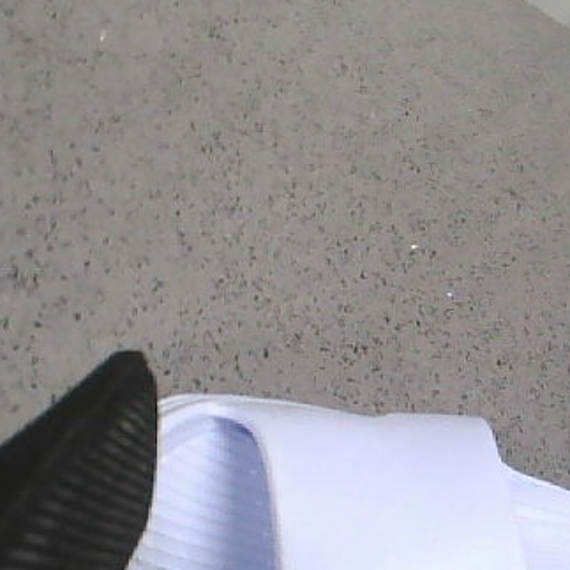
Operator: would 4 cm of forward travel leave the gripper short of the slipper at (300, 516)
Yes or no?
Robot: yes
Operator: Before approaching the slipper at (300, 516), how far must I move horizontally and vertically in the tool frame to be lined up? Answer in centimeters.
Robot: It's 2.4 cm left and 9.2 cm down.
